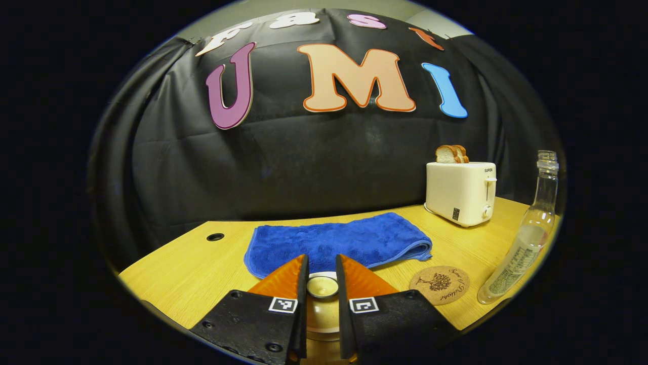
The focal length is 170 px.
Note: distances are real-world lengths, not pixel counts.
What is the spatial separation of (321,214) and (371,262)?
28.1 cm

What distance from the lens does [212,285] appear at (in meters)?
0.158

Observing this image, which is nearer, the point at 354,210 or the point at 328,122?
the point at 328,122

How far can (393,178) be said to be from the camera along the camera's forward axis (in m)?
0.439

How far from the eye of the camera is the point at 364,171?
0.434 meters

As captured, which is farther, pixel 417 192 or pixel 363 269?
pixel 417 192

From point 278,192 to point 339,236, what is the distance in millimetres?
253

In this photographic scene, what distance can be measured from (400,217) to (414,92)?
0.455m

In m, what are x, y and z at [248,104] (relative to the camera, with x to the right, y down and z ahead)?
(-0.189, -0.237, 0.329)

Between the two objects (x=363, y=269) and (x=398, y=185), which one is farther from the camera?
(x=398, y=185)

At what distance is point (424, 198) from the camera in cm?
45.6

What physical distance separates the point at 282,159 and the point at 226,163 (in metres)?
0.183

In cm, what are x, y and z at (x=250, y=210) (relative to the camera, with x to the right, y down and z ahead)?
(-22.5, 8.2, 46.2)

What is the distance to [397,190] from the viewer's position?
0.448m

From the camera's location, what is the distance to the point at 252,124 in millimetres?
397

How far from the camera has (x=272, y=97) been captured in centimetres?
37.9

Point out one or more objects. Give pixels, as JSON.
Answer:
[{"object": "teacup lid", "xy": [322, 287]}]

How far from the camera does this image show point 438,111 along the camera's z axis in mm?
394
